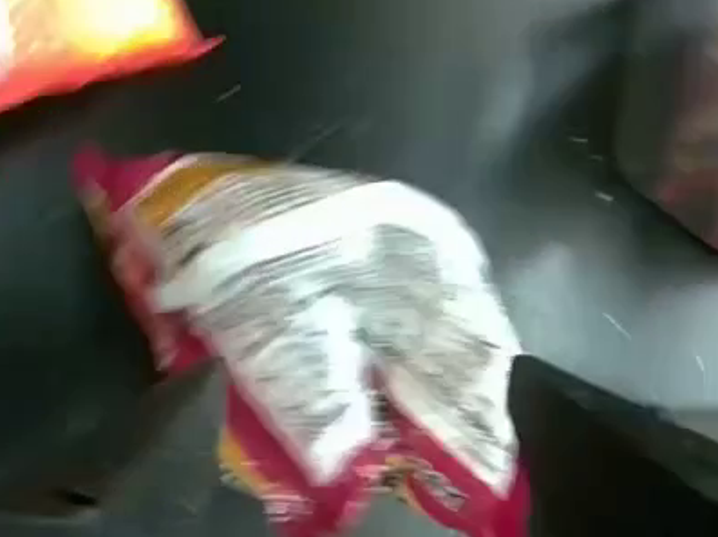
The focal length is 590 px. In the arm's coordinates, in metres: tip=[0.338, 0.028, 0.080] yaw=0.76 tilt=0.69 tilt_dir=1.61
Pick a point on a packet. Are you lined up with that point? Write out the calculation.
Packet: pixel (301, 272)
Going straight down, the gripper lands at: (326, 384)
Gap right in the picture ≈ -0.006 m
Gap up in the picture ≈ 0.023 m
Picture right, in the arm's axes = (cos(yaw), sin(yaw)) = (cos(0.76), sin(0.76)) = (0.725, 0.689)
Picture up, in the arm's axes = (-sin(yaw), cos(yaw)) = (-0.689, 0.725)
Move = gap right × picture right + gap up × picture up = -0.006 × (0.725, 0.689) + 0.023 × (-0.689, 0.725) = (-0.020, 0.013) m
Target = tip + move = (0.338, 0.028) + (-0.020, 0.013) = (0.318, 0.041) m
Distance to move = √((-0.020)² + 0.013²) = 0.024 m
Lined up (within 0.02 m)? 0.024 ≥ 0.02, so no
